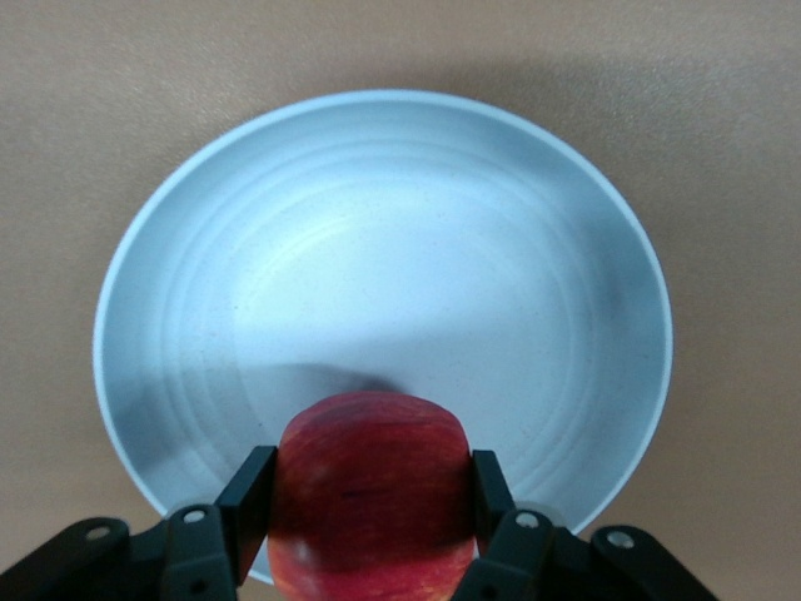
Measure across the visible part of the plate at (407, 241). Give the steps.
True span ≈ 18.6 cm
Edge pixels: (101, 294), (670, 318)
Span in the image = sqrt((670 - 101)^2 + (318 - 294)^2) = 570 px
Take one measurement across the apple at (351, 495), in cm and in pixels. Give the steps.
True span ≈ 5.6 cm
Edge pixels: (273, 495), (471, 495)
Span in the image = 471 - 273 = 198 px
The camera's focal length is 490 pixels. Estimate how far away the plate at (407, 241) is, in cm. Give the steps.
Depth = focal length * true span / span in the image = 490 * 18.6 / 570 = 16.0 cm
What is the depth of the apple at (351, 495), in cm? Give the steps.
Depth = focal length * true span / span in the image = 490 * 5.6 / 198 = 13.9 cm
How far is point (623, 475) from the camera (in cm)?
18.7
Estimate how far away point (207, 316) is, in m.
0.17
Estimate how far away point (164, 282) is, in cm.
16.4
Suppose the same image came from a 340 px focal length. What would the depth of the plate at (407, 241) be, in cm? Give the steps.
Depth = focal length * true span / span in the image = 340 * 18.6 / 570 = 11.1 cm
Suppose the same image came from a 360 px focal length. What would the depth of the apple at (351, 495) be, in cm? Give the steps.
Depth = focal length * true span / span in the image = 360 * 5.6 / 198 = 10.2 cm
